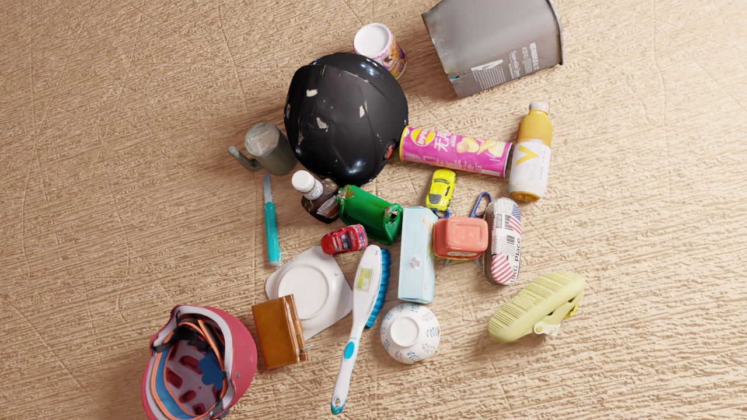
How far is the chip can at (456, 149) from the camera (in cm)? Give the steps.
Opposite edges: (400, 141), (508, 160)
Real size parallel to the image plane ≈ 21.5 cm
Size in the image = sqrt((508 - 400)^2 + (160 - 141)^2) = 110 px
Focal length ≈ 540 px
Distance from the camera = focal length * real size / size in the image = 540 * 21.5 / 110 = 105.5 cm
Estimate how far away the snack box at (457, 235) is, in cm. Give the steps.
Opposite edges: (433, 237), (488, 237)
Real size parallel to the image plane ≈ 10.1 cm
Size in the image = 488 - 433 = 55 px
Distance from the camera = focal length * real size / size in the image = 540 * 10.1 / 55 = 99.2 cm
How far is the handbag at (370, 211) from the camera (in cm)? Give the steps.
Opposite edges: (337, 197), (401, 224)
Real size parallel to the image plane ≈ 13.5 cm
Size in the image = sqrt((401 - 337)^2 + (224 - 197)^2) = 69 px
Distance from the camera = focal length * real size / size in the image = 540 * 13.5 / 69 = 105.7 cm
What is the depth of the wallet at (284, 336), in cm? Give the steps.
Opposite edges: (271, 300), (289, 364)
Real size parallel to the image plane ≈ 13.1 cm
Size in the image = sqrt((289 - 271)^2 + (364 - 300)^2) = 66 px
Distance from the camera = focal length * real size / size in the image = 540 * 13.1 / 66 = 107.2 cm
